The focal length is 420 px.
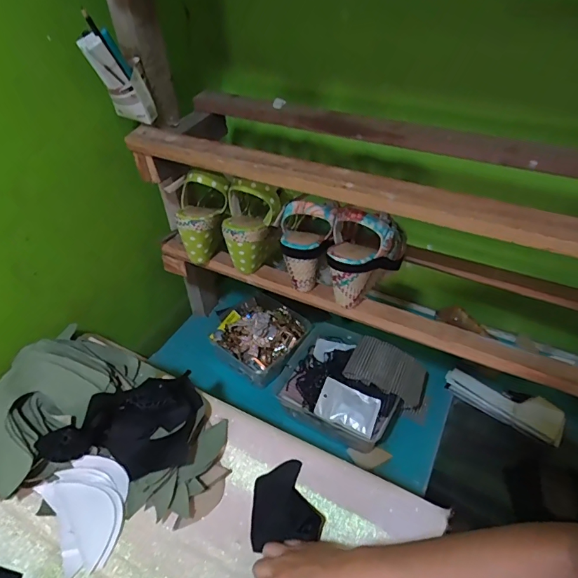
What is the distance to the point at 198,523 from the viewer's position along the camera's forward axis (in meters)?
0.517

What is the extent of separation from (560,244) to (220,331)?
0.593 metres

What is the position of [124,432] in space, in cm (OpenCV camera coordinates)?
(-22.1, 19.3, 57.3)

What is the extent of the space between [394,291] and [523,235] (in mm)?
582

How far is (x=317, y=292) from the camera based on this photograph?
640 mm

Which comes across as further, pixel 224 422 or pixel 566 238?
pixel 224 422

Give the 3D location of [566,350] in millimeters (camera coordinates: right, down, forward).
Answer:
(570, 126, 873)

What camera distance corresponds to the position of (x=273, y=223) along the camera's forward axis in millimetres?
615

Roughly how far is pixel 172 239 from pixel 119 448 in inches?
13.77

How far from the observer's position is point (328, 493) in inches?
21.13

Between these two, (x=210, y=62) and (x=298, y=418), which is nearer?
(x=298, y=418)

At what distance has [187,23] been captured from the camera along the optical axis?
2.520ft

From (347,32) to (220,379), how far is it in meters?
0.672

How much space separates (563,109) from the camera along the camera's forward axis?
66.3 centimetres

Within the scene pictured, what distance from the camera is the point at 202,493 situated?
21.06 inches

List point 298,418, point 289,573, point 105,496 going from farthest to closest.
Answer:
1. point 298,418
2. point 105,496
3. point 289,573

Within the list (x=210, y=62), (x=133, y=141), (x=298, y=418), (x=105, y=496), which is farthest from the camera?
(x=210, y=62)

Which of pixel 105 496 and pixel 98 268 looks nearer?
pixel 105 496

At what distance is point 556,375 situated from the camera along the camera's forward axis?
1.716 ft

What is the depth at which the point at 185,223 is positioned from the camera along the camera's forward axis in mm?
633

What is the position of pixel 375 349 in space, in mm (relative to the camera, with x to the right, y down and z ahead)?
(154, 108, 758)

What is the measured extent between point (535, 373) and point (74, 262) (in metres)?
0.724

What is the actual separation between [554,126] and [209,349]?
28.05 inches
